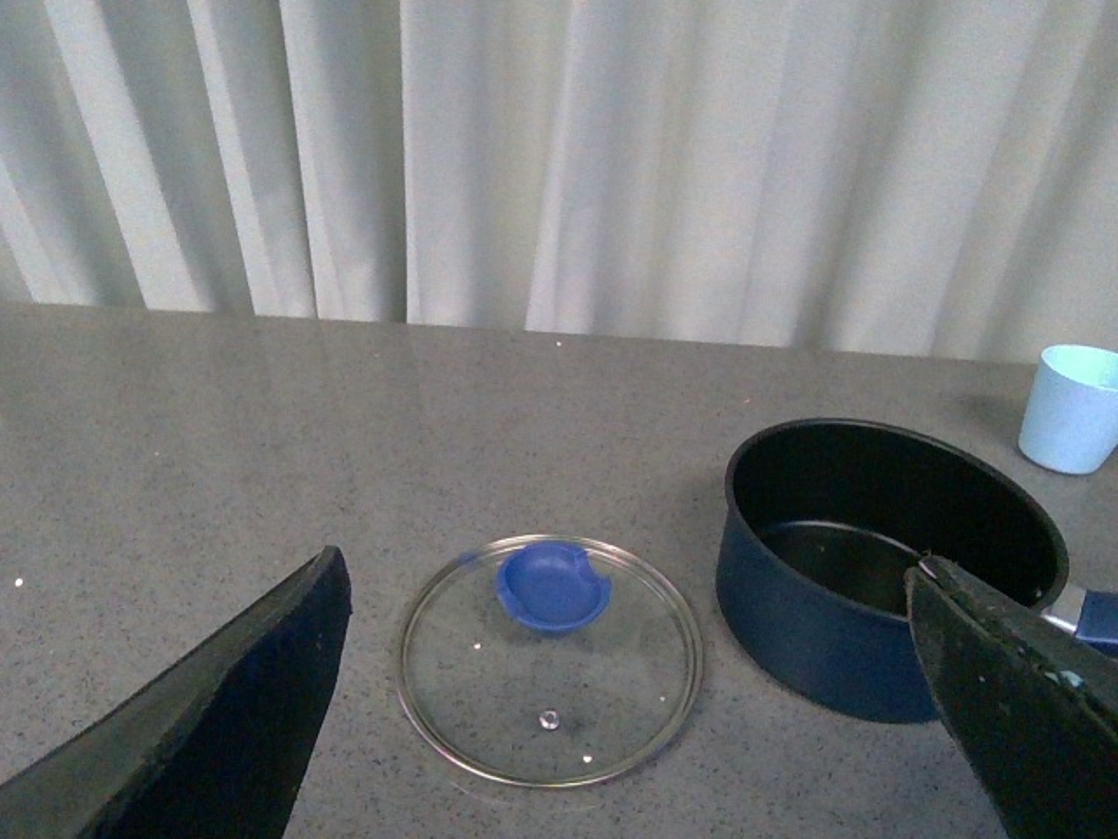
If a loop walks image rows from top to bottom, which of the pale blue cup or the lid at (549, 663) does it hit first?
the pale blue cup
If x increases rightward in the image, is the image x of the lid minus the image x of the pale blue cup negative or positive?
negative
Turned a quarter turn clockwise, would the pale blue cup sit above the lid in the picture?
no
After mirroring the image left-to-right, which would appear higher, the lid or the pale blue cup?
the pale blue cup
